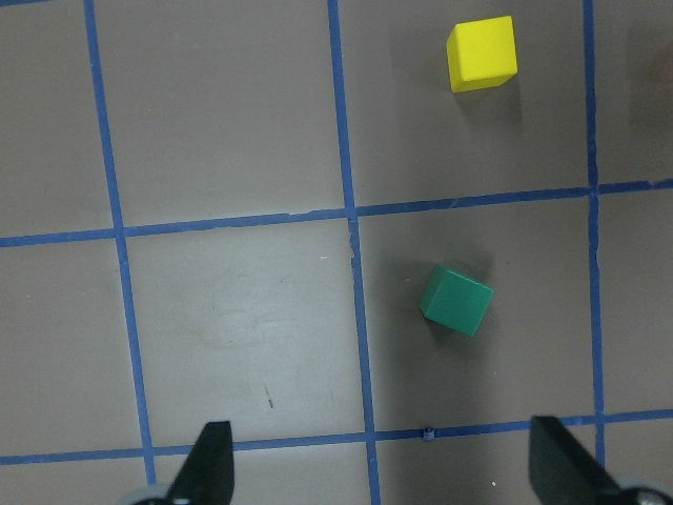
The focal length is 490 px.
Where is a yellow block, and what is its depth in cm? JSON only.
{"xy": [480, 46], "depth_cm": 42.5}
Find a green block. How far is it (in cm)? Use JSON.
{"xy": [456, 300], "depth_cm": 44.8}
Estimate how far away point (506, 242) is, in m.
0.49
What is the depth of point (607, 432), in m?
0.51
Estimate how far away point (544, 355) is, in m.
0.50
